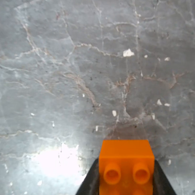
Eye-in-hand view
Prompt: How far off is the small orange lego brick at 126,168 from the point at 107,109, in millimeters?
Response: roughly 35 millimeters

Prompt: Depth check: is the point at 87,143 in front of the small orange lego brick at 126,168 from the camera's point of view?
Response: no

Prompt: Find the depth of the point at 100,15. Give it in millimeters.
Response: roughly 82 millimeters

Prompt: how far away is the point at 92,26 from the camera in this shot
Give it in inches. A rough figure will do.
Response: roughly 3 inches

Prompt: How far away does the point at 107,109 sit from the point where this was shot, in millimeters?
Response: roughly 92 millimeters

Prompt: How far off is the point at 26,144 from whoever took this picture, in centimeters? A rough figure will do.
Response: roughly 11 centimeters

